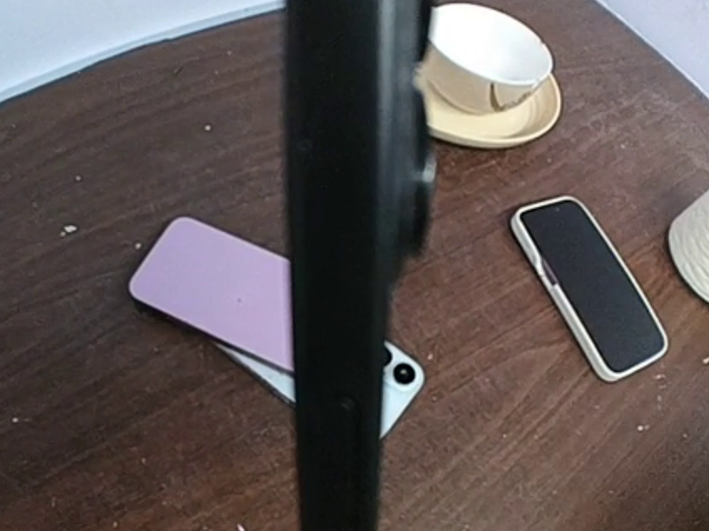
Pixel (492, 331) and pixel (10, 321) differ in depth, and the closer of them is pixel (10, 321).
From the look of it, pixel (96, 485) is 27.9cm from the camera.
Checking pixel (438, 516) against pixel (214, 268), the farther from the camera turns out to be pixel (214, 268).
Pixel (256, 52) lies at roughly 49.9cm from the camera.
The range from the camera to pixel (494, 74) is 48.7cm.
The distance of pixel (494, 74) from pixel (96, 485) is about 45.6cm.
A string stretched from pixel (10, 321) to pixel (256, 52) would measure 32.4cm.
